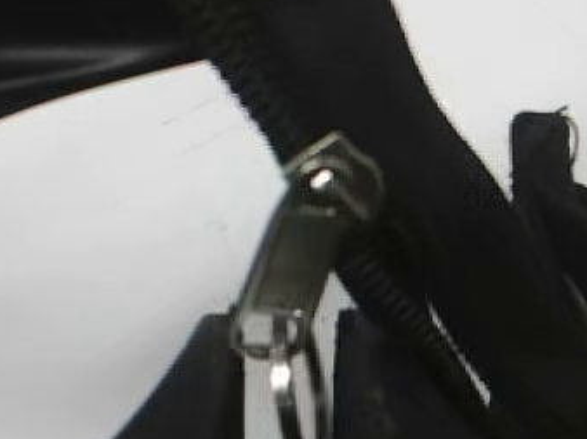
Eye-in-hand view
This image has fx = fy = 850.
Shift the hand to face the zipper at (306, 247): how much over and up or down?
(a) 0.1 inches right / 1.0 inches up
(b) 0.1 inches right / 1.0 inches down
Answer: a
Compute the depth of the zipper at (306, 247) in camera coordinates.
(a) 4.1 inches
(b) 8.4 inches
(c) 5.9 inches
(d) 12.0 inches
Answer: a
